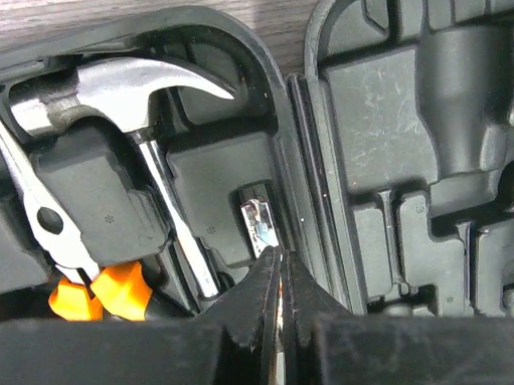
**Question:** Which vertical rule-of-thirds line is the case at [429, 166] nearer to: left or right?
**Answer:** right

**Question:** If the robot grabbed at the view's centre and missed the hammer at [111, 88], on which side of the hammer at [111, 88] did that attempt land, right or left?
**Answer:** right

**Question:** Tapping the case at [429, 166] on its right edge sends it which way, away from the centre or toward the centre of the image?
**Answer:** toward the centre

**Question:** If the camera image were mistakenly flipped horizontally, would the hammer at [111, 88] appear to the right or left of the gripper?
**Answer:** right

